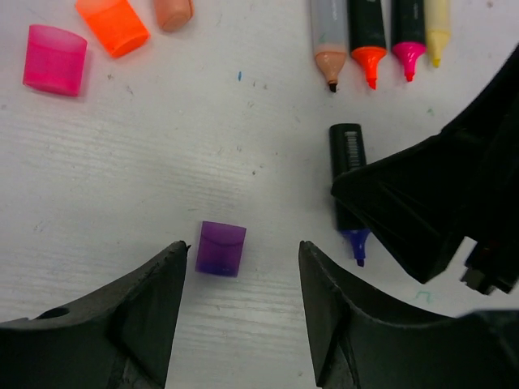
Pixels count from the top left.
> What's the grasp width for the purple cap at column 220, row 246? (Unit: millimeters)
25
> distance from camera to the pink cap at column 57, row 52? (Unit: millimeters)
163
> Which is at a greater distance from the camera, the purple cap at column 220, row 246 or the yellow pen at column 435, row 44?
yellow pen
